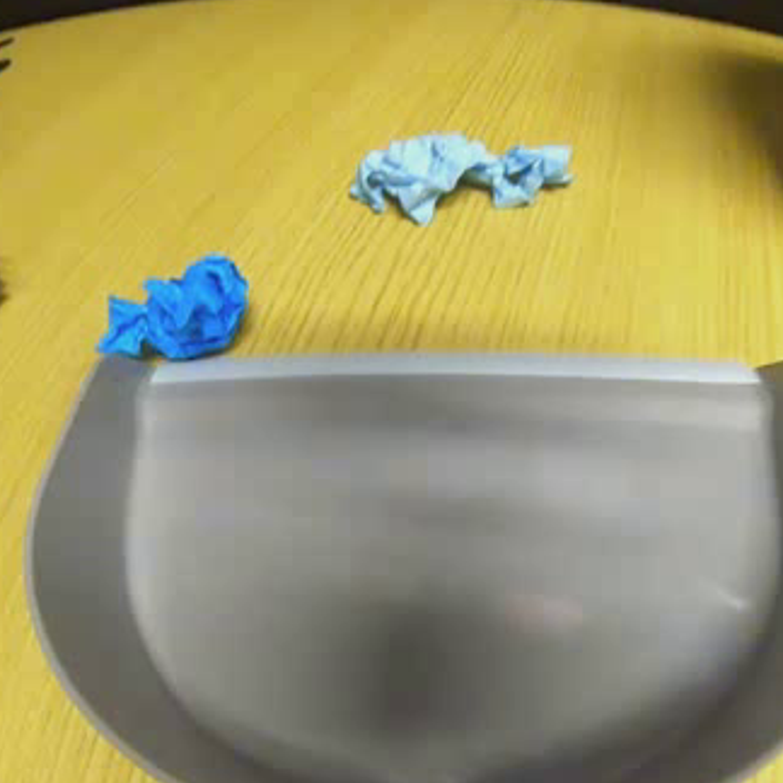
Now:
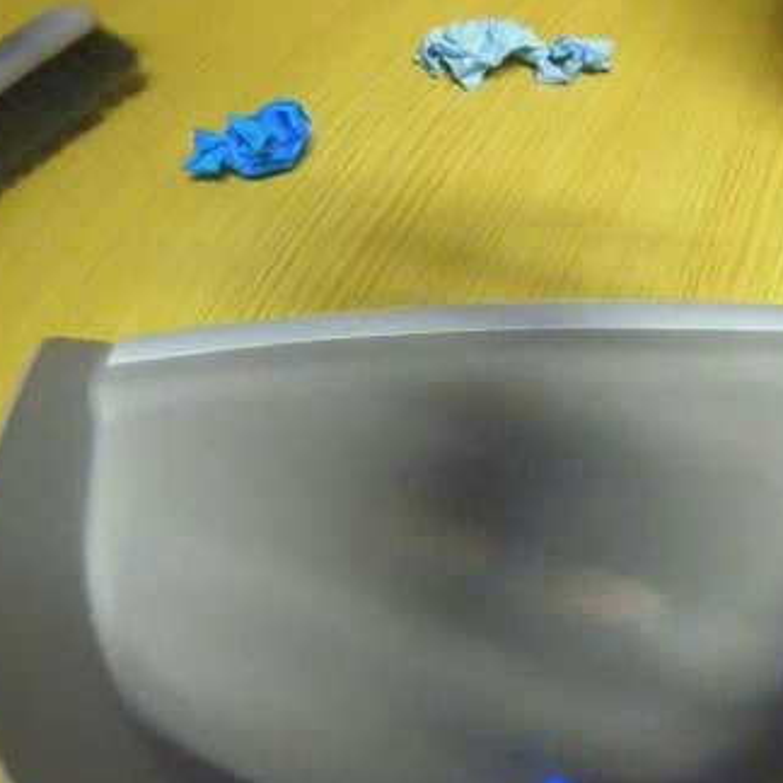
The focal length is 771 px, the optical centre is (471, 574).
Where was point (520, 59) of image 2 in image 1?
[472, 180]
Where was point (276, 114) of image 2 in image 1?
[205, 277]
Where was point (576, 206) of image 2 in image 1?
[581, 351]
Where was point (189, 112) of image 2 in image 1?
[101, 280]
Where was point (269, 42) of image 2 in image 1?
[182, 190]
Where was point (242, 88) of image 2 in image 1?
[160, 247]
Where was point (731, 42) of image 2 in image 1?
[690, 136]
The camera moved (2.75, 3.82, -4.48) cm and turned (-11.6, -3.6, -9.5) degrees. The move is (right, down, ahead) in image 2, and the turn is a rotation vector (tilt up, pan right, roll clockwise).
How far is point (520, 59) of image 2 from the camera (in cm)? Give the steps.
In image 1: (472, 180)
Lens distortion: too large to triangulate
Depth by eye ≈ 27.8 cm
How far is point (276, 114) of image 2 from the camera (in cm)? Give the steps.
In image 1: (205, 277)
Lens distortion: too large to triangulate
Depth by eye ≈ 24.8 cm
